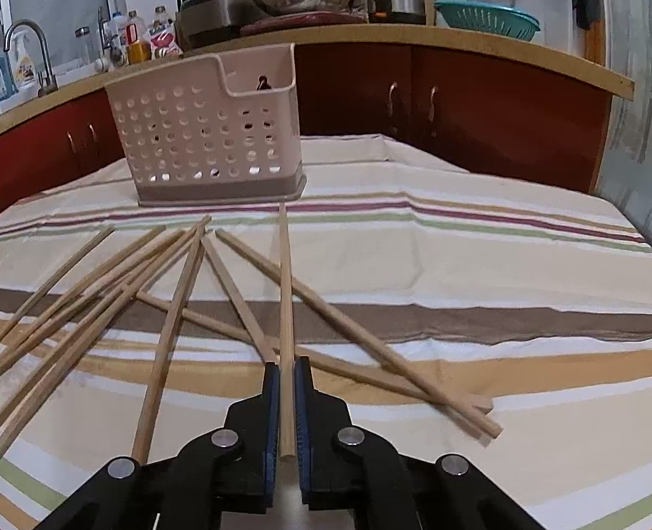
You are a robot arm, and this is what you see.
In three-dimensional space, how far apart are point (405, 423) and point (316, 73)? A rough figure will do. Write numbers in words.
seven hundred fifteen millimetres
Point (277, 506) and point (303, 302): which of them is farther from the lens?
point (303, 302)
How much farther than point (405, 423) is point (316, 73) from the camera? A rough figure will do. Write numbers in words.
five hundred fifteen millimetres
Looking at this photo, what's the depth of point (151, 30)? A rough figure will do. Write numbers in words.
nine hundred forty-three millimetres
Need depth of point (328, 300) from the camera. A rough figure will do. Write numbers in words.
two hundred millimetres
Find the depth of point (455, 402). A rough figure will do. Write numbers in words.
one hundred thirty-eight millimetres
